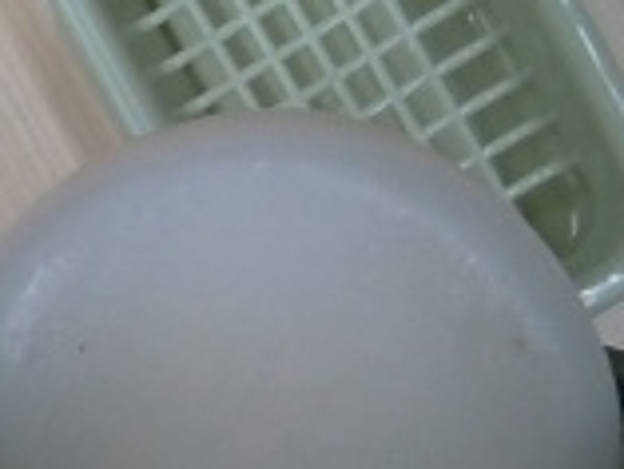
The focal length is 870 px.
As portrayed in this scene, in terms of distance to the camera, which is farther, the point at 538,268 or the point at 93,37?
the point at 93,37

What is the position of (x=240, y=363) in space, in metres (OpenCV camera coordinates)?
(-0.006, 0.011, 0.070)

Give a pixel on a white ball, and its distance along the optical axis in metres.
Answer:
(272, 451), 0.070 metres

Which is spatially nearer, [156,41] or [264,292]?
[264,292]

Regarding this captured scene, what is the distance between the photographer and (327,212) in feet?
0.24

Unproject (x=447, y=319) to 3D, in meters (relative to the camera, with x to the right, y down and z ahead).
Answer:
(0.011, 0.007, 0.073)

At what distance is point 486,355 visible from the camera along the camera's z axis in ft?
0.24

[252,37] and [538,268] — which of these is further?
[252,37]

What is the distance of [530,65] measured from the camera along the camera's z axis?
0.18 metres

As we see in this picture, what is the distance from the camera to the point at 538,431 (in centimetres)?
7.5

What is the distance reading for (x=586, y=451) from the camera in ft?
0.26

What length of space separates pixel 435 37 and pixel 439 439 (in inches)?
5.00

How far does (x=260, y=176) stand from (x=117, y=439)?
0.03m

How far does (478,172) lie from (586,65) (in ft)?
0.09

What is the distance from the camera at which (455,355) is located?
7.3cm

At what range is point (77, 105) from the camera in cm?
19.2

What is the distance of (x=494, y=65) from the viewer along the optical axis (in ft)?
0.61
